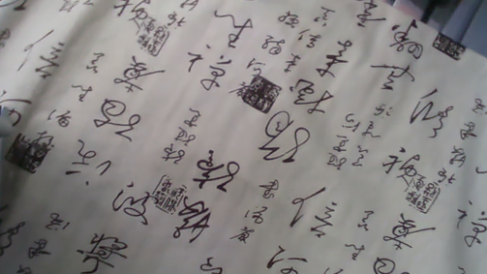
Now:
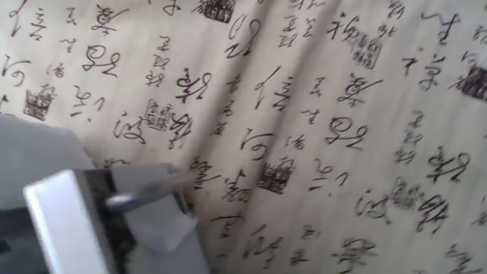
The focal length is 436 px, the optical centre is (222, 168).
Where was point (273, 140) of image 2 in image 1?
[32, 110]
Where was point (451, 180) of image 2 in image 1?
[217, 188]
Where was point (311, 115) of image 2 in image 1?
[82, 92]
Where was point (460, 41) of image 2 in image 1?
[249, 47]
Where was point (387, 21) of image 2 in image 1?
[179, 11]
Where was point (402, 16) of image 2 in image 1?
[194, 9]
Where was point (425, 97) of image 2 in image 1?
[205, 97]
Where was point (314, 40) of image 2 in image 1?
[95, 10]
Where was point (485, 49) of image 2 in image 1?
[271, 60]
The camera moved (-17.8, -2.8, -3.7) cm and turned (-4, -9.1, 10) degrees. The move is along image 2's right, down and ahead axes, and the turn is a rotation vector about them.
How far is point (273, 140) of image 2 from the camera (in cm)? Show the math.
In image 1: (32, 110)
Lens distortion: small
With the camera's turn undone = (32, 110) rotated by (4, 9.1, -10) degrees = (99, 110)
Parallax in x = 99 − 273 = -174 px
Pixels from centre = 99 − 222 = -123 px
Depth = (focal length × move right − pixels from centre × move ahead) ÷ parallax = (436 × (-17.8) − (-123) × (-3.7)) ÷ (-174) = (-7760.8 − 455.1) ÷ (-174) = -8215.9 ÷ (-174) = 47.2 cm
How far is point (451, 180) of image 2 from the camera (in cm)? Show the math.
In image 1: (217, 188)
Lens distortion: small
With the camera's turn undone = (217, 188) rotated by (4, 9.1, -10) degrees = (287, 152)
Parallax in x = 287 − 451 = -164 px
Pixels from centre = 287 − 222 = 65 px
Depth = (focal length × move right − pixels from centre × move ahead) ÷ parallax = (436 × (-17.8) − 65 × (-3.7)) ÷ (-164) = (-7760.8 − (-240.5)) ÷ (-164) = -7520.3 ÷ (-164) = 45.9 cm
